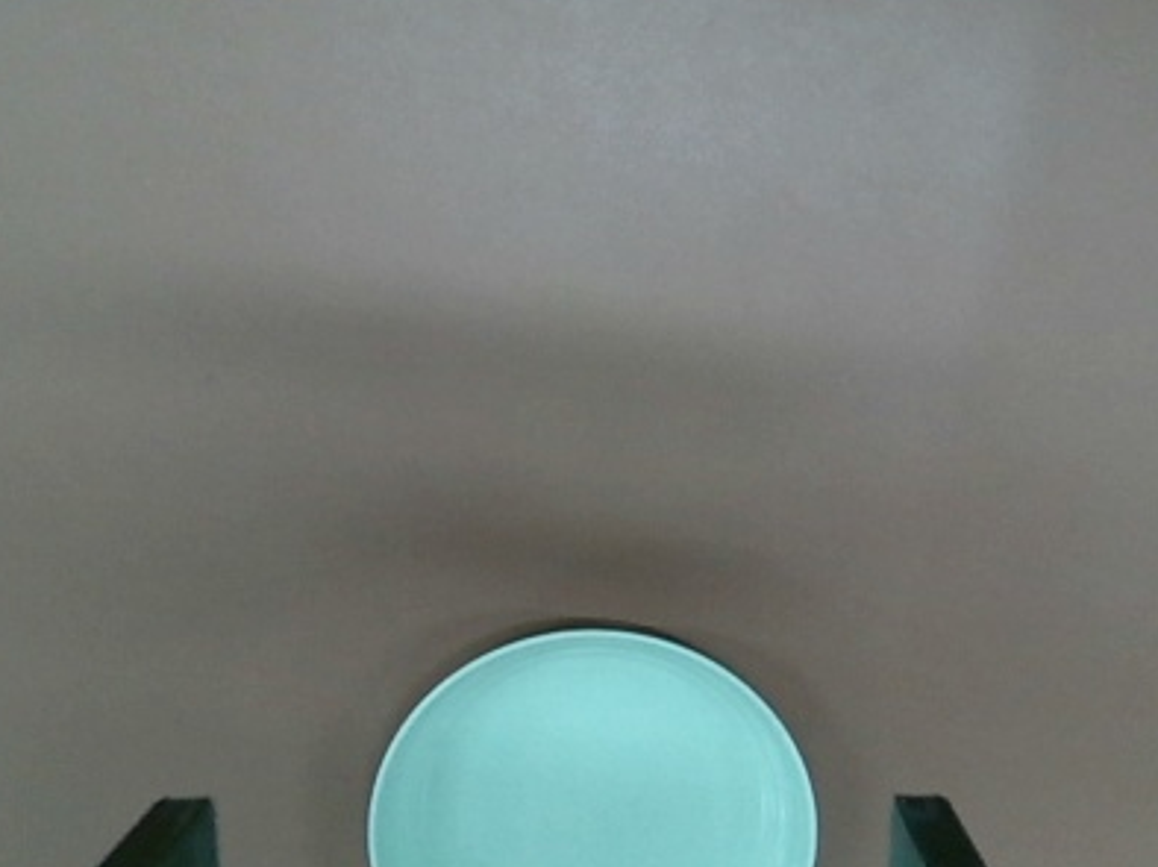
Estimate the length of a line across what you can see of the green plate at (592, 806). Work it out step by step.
Actual size ≈ 19.7 cm
Edges: (371, 833), (815, 833)
Size in the image = 815 − 371 = 444 px
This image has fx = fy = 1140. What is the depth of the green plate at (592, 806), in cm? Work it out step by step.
Distance = focal length × actual size ÷ size in the image = 1140 × 19.7 ÷ 444 = 50.6 cm
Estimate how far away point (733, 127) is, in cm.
47.4
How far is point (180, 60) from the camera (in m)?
0.464
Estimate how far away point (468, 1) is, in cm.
46.2
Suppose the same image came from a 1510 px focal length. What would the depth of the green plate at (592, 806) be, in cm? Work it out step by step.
Distance = focal length × actual size ÷ size in the image = 1510 × 19.7 ÷ 444 = 67.0 cm
